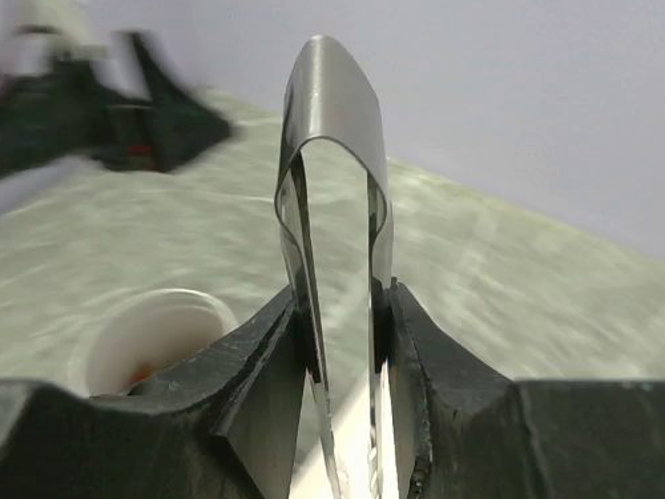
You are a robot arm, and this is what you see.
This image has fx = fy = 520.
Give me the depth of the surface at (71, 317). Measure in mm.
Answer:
It's 587 millimetres away.
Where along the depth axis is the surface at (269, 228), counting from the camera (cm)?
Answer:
Looks like 65.1 centimetres.
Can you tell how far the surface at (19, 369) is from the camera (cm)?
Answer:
About 54.7 centimetres.
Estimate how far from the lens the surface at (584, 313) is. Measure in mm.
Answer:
Close to 522 millimetres.
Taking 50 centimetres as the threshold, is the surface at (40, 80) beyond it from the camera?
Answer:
No
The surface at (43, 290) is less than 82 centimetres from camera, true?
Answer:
Yes
